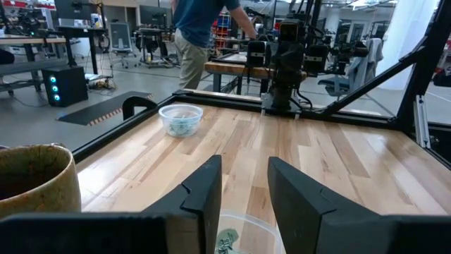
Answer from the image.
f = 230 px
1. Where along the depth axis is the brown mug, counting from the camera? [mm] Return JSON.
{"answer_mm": 188}
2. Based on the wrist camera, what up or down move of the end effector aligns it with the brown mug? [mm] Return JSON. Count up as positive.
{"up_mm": -55}
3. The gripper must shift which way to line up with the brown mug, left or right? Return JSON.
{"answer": "left"}
